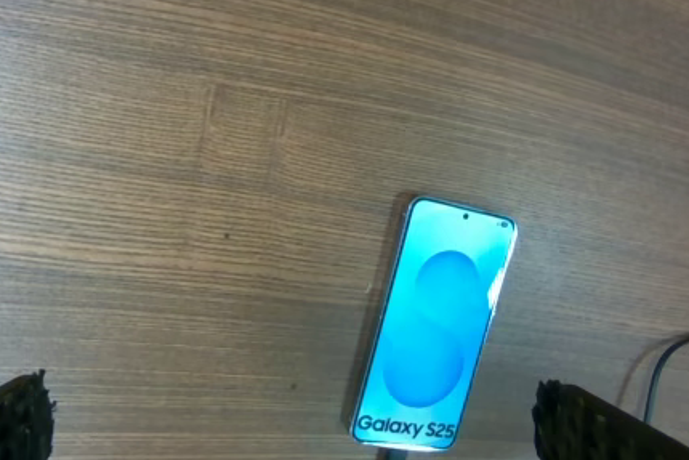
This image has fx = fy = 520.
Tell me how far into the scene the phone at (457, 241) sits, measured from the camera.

The phone at (457, 241) sits about 29.4 centimeters away.

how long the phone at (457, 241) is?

Roughly 14.7 centimeters.

